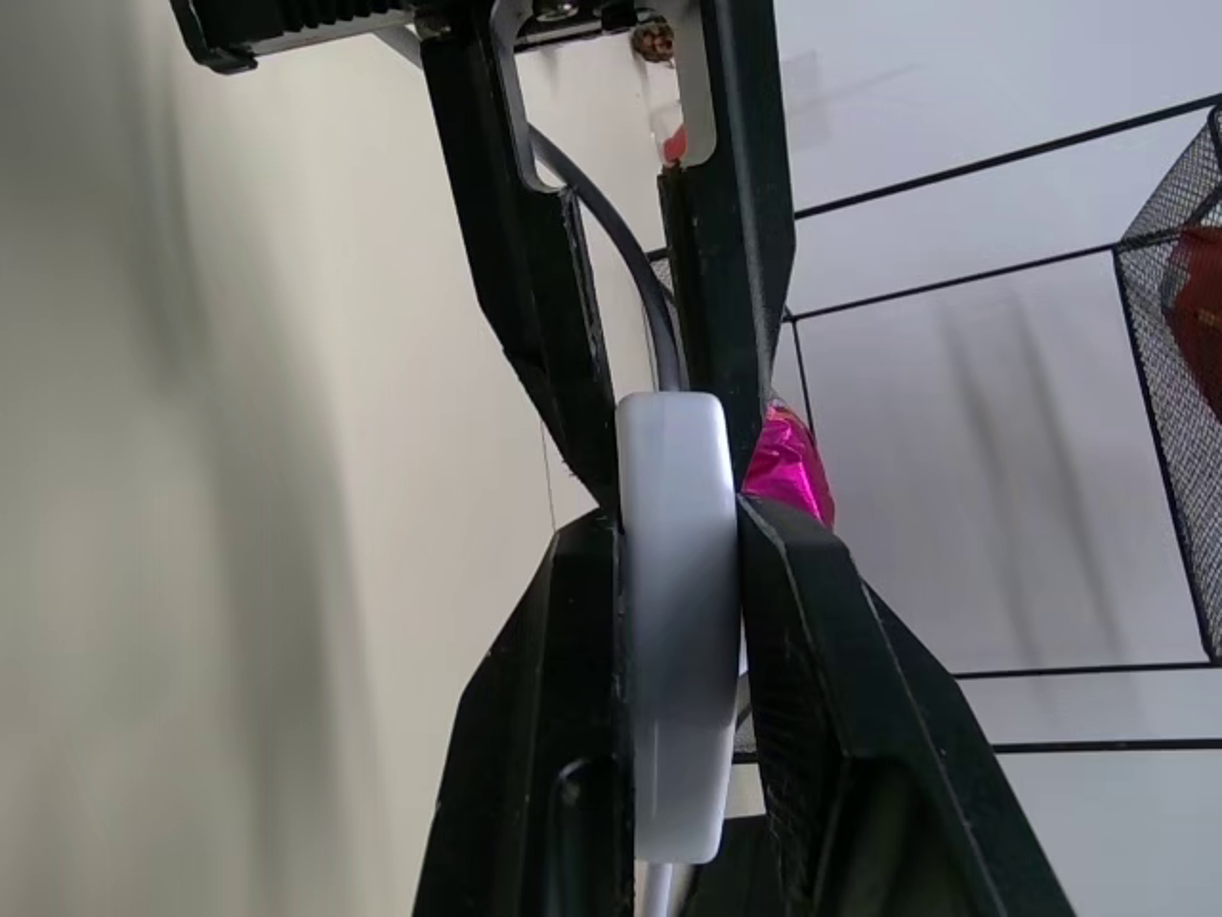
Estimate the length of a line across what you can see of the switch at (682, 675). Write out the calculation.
Physical span ~ 5.6 cm
Edge pixels: (673, 393), (689, 863)
Apparent span = sqrt((689 - 673)**2 + (863 - 393)**2) = 470 px
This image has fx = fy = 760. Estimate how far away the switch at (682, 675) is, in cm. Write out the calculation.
Depth = focal length * physical span / apparent span = 760 * 5.6 / 470 = 9.1 cm
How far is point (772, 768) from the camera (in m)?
0.076
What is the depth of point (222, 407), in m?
0.165
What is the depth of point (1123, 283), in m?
0.527
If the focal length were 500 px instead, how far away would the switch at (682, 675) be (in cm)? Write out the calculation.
Depth = focal length * physical span / apparent span = 500 * 5.6 / 470 = 6.0 cm
